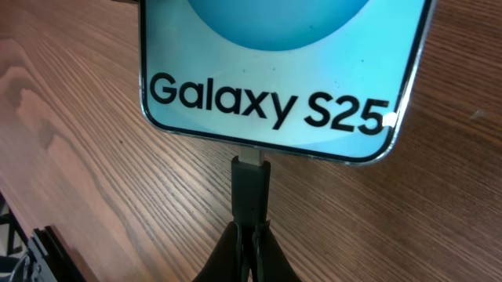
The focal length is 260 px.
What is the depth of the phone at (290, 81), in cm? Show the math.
True size ≈ 7.2 cm
Edge pixels: (140, 81), (412, 81)
Size in the image = 412 - 140 = 272 px
Distance = focal length * true size / size in the image = 260 * 7.2 / 272 = 6.9 cm
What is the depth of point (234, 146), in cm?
21.9
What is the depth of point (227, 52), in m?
0.066
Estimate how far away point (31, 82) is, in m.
0.388
